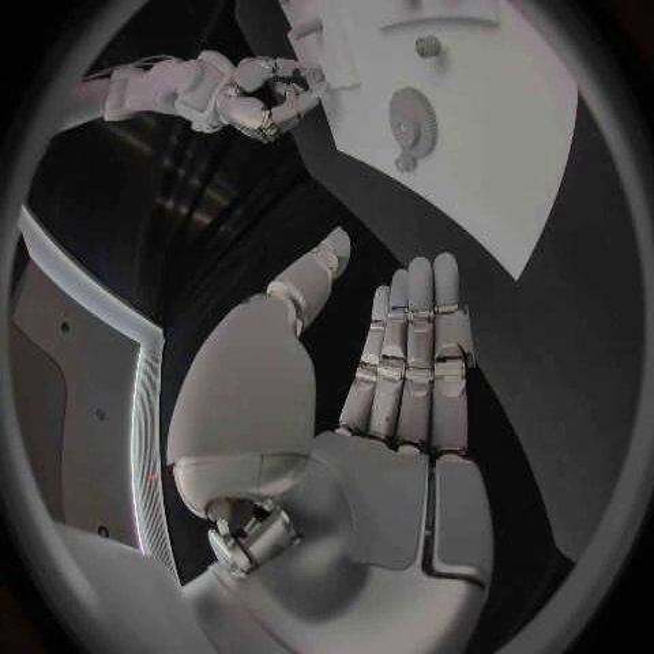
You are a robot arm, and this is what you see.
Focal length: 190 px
The depth of point [188, 222] is 48 in.
The real-world distance between point [470, 288] and point [188, 222] is approximately 73 in.
The depth of point [368, 123] is 8 in.
Point [316, 121] has a depth from the camera of 13 in.
The vector from point [462, 240] to point [316, 121] has a length of 16 in.
Depth-wise, point [470, 288] exceeds point [420, 162] by 2 in.
